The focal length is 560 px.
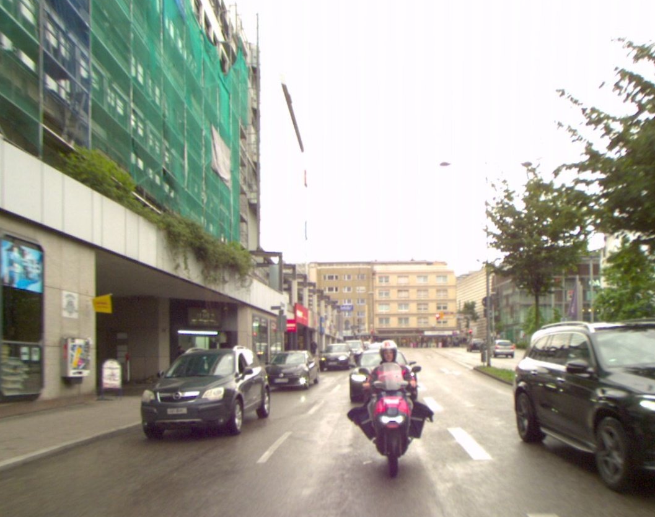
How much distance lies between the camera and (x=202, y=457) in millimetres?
8978

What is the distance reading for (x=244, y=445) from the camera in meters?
9.92

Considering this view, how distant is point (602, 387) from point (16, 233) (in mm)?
12968

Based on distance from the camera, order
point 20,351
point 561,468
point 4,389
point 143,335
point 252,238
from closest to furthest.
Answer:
point 561,468
point 4,389
point 20,351
point 143,335
point 252,238

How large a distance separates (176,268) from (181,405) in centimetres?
1254

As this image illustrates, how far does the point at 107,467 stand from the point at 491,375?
18356 mm

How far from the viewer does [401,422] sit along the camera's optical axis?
720 cm

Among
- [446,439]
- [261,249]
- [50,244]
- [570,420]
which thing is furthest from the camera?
[261,249]

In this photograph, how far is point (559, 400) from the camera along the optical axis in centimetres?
704

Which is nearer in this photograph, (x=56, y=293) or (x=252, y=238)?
(x=56, y=293)

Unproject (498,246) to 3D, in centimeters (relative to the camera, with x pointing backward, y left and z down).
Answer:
(-1998, -603, -32)

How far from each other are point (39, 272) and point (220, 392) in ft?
21.7

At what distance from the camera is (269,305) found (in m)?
35.2

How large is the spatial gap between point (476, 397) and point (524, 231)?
6.15 metres

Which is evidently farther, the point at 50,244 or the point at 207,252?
the point at 207,252

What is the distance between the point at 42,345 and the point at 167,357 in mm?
14447

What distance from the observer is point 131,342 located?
92.2 feet

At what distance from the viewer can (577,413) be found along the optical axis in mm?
6281

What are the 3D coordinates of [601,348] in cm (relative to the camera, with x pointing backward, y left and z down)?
(-664, -333, 110)

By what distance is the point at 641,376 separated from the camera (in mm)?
6979

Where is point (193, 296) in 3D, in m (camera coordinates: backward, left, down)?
(-28.02, 6.55, 2.00)

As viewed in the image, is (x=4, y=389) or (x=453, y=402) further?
(x=453, y=402)

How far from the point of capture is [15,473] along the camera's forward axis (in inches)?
323
